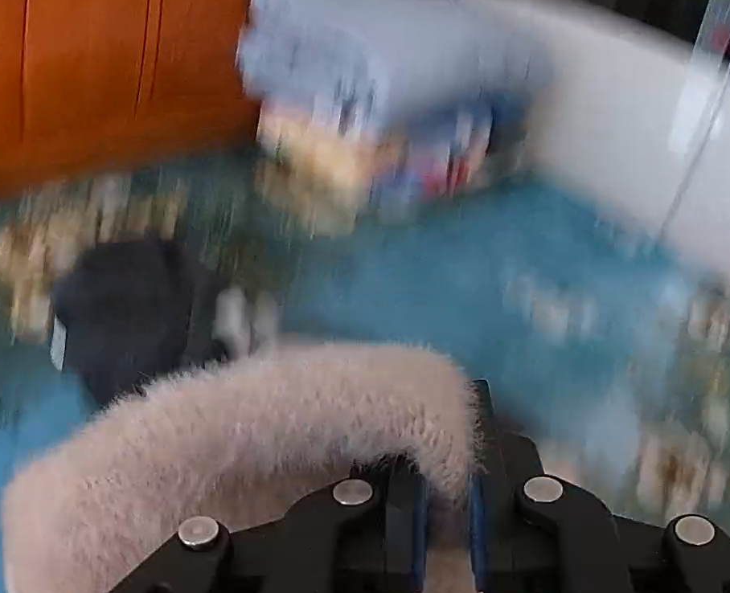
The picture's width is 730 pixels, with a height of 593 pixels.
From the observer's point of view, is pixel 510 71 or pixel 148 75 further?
pixel 510 71

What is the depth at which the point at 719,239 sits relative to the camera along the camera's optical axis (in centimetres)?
131.5

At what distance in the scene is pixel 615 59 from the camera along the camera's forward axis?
1.353m

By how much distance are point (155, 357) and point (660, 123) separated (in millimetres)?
1574

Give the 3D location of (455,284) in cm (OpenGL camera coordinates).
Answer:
(16.0, 2.2, -86.8)

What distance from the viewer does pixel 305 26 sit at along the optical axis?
0.852 meters

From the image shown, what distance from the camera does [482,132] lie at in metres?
1.160

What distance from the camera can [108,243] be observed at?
550 millimetres

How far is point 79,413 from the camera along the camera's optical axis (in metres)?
0.500

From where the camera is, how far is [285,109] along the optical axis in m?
1.073

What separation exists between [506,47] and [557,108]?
671 mm

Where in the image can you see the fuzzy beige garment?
(248,439)

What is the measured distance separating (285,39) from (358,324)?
60.4 centimetres

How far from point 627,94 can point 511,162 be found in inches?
19.14

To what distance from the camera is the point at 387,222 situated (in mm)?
1005

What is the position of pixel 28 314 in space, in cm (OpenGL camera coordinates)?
(-49.0, -3.3, -59.3)

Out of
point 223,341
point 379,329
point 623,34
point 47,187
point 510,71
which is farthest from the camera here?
point 623,34
